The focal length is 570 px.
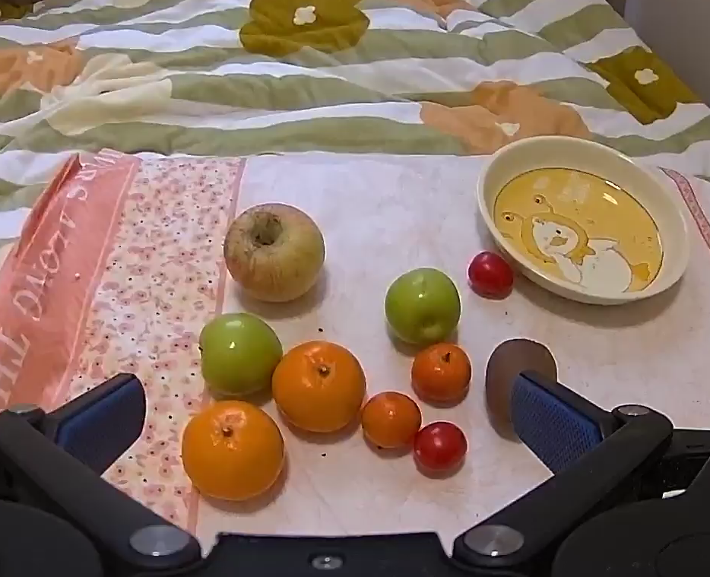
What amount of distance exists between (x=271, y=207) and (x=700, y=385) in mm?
361

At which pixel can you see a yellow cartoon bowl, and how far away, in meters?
(668, 208), 0.466 meters

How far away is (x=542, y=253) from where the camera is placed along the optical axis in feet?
1.504

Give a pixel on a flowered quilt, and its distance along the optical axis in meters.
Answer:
[261, 64], 0.965 meters

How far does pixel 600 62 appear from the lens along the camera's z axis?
40.41 inches

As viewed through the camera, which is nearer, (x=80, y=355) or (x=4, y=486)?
(x=4, y=486)

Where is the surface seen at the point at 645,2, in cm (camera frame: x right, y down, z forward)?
(83.2, -78.5, 129.6)

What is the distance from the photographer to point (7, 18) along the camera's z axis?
3.853 ft

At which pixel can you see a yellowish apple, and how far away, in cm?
(273, 252), 38.8 cm

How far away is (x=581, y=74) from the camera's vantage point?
0.928m

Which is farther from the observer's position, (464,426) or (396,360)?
(396,360)

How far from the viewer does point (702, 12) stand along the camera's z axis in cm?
106.6

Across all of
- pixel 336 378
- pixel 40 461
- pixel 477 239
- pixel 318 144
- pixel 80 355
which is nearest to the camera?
pixel 40 461

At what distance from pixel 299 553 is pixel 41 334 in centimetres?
38.6

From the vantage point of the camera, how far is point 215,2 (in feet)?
3.564

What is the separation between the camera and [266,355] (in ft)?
1.176

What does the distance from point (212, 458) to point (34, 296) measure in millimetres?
206

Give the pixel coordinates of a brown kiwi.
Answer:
(506, 372)

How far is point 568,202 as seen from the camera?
19.66 inches

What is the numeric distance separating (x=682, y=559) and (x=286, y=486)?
309mm

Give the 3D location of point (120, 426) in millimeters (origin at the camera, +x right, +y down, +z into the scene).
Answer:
(-55, 34, 124)
